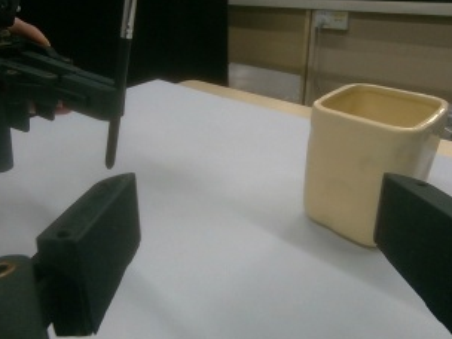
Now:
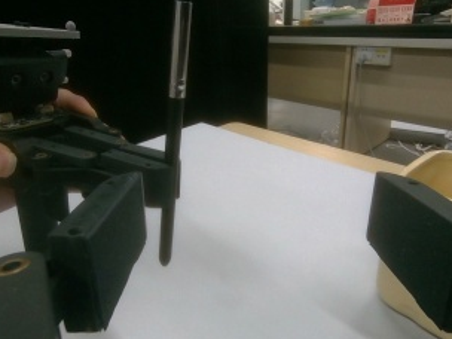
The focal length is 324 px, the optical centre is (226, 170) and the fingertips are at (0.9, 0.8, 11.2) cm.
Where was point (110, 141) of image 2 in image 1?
[66, 67]
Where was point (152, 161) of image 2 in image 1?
[104, 85]
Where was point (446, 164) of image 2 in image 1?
[361, 95]
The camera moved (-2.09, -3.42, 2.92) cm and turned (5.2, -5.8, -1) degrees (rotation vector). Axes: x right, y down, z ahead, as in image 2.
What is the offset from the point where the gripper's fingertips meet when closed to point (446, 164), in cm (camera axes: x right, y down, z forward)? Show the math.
In image 1: (361, 95)
Lens distortion: small
With the camera's turn undone = (361, 95) rotated by (-5.2, 5.8, 1) degrees = (400, 125)
Parallax in x = 400 - 446 = -46 px
Pixels from centre = 400 - 226 = 174 px
Depth = (focal length × move right - pixels from centre × move ahead) / parallax = (324 × (-2.09) - 174 × 2.92) / (-46) = (-677.16 - 508.08) / (-46) = -1185.24 / (-46) = 25.8 cm
Right of the camera ≈ 17.8 cm
Down from the camera ≈ -0.5 cm
From the fingertips = (right, down, depth) - fingertips = (17.8, -0.5, 25.8) - (0.9, 0.8, 11.2) = (16.9, -1.3, 14.6) cm
Would the fingertips close on that exact spot? no
